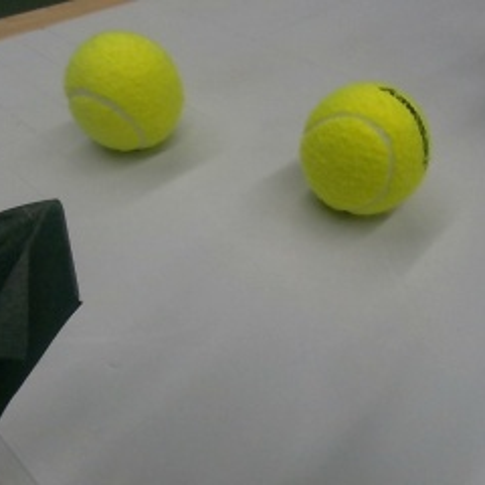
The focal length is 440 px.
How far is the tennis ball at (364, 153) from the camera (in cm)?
21.0
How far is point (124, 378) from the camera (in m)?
0.170
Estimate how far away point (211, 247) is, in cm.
22.0
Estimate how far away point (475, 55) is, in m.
0.395
